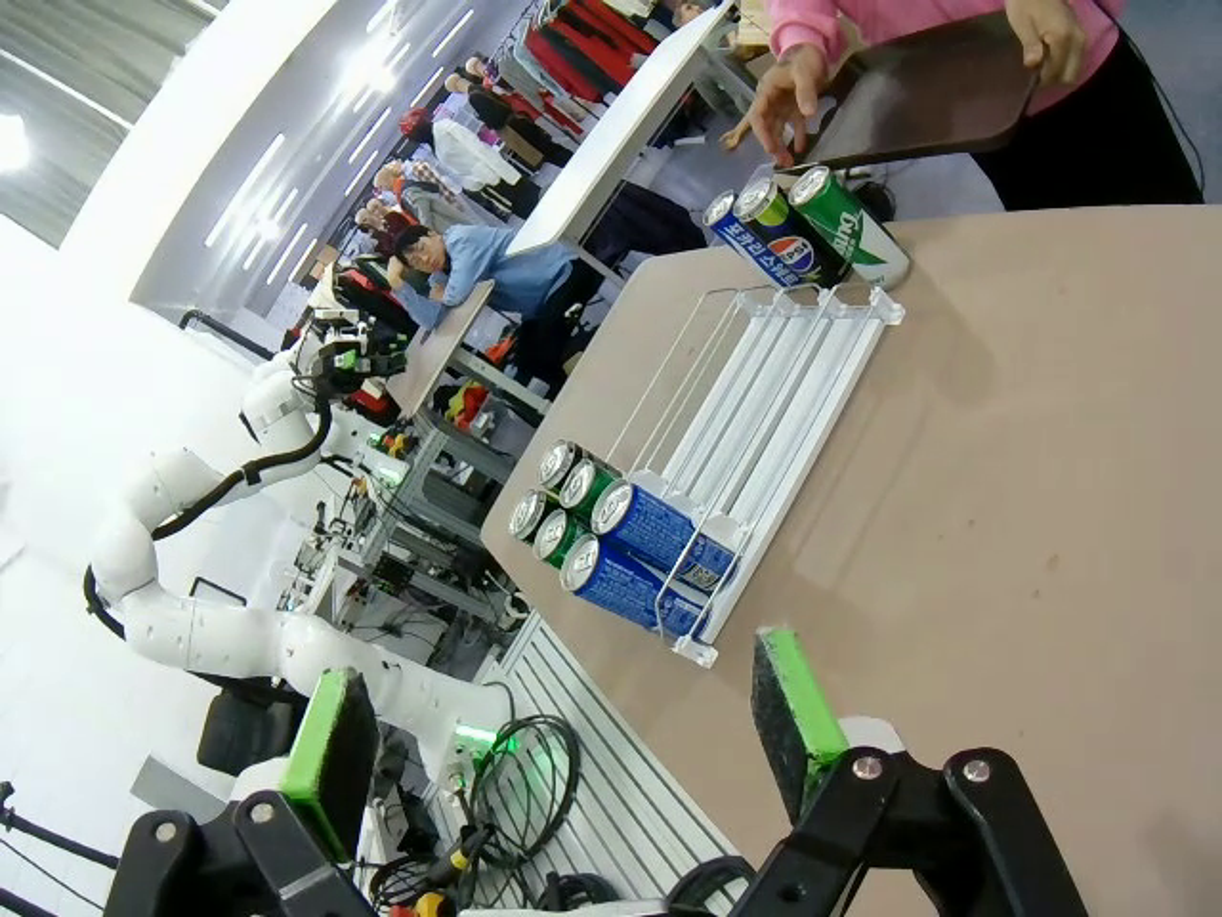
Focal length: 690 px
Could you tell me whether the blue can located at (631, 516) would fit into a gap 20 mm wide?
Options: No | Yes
No

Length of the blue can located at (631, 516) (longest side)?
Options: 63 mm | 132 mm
132 mm

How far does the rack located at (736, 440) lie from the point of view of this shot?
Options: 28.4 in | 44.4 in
28.4 in

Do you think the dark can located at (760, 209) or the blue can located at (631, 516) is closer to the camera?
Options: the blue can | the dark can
the blue can

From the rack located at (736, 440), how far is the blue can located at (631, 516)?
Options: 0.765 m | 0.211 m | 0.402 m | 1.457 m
0.211 m

